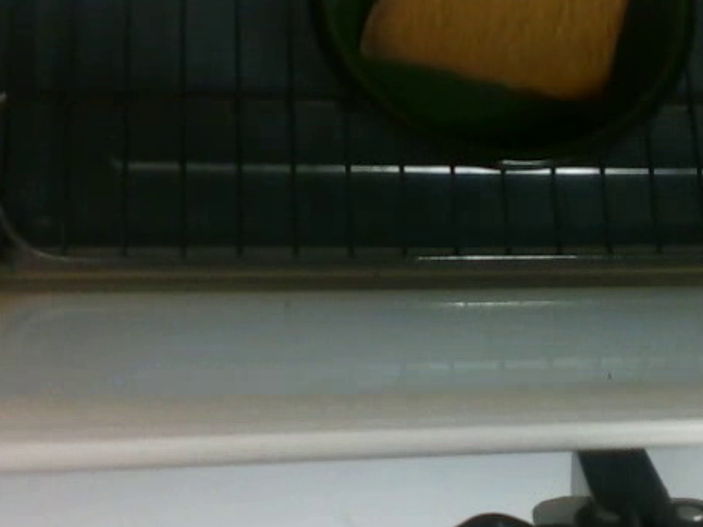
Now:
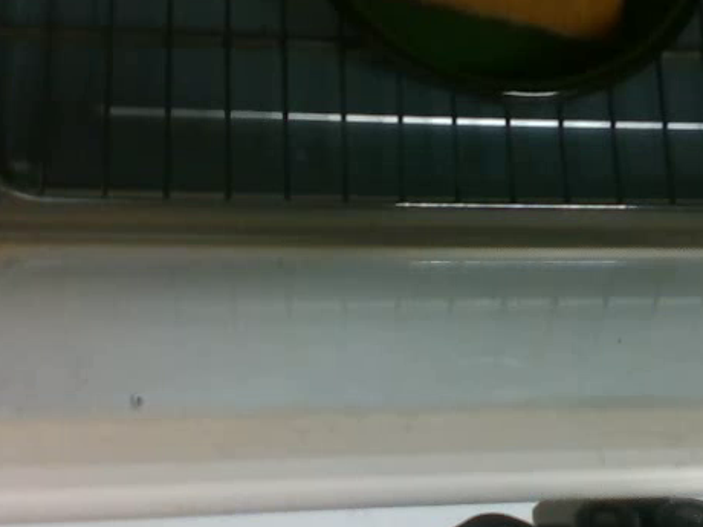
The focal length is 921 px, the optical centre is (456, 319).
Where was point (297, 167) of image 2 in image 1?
[304, 219]
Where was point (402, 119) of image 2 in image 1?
[403, 169]
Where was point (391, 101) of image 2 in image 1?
[393, 155]
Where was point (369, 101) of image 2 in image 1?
[371, 155]
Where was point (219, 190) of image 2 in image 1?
[231, 242]
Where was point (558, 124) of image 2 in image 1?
[550, 172]
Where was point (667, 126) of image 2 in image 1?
[653, 171]
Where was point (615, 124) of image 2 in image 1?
[604, 171]
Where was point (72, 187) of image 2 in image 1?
[93, 243]
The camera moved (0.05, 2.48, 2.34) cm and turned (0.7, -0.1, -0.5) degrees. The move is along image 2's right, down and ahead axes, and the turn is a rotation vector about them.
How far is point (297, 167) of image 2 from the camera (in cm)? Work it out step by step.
In image 1: (304, 219)
Lens distortion: small
Without the rotation = (304, 219) rotated by (-0.7, 0.1, 0.5) degrees = (307, 229)
Disparity in y = 229 - 167 = 62 px
Pixels from centre = 229 - 319 = -90 px
Depth = (focal length * move down - pixels from centre * move ahead) / disparity = (921 * 2.48 - (-90) * 2.34) / 62 = (2284.08 - (-210.6)) / 62 = 2494.68 / 62 = 40.2 cm
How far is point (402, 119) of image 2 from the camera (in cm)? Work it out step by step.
In image 1: (403, 169)
Lens distortion: small
Without the rotation = (403, 169) rotated by (-0.7, 0.1, 0.5) degrees = (406, 180)
Disparity in y = 180 - 119 = 61 px
Pixels from centre = 180 - 319 = -139 px
Depth = (focal length * move down - pixels from centre * move ahead) / disparity = (921 * 2.48 - (-139) * 2.34) / 61 = (2284.08 - (-325.26)) / 61 = 2609.34 / 61 = 42.8 cm
